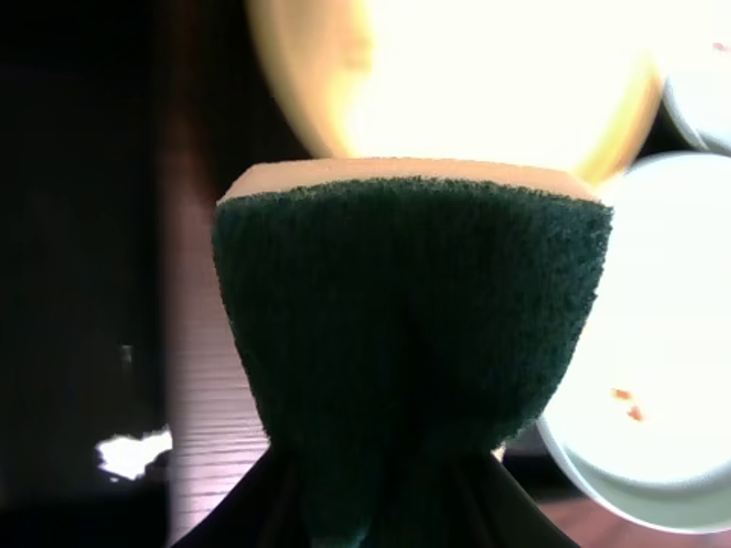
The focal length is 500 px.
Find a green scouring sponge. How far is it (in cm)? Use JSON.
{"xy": [410, 267], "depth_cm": 7.2}
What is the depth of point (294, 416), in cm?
8.0
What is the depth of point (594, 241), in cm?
7.3
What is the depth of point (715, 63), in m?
0.266
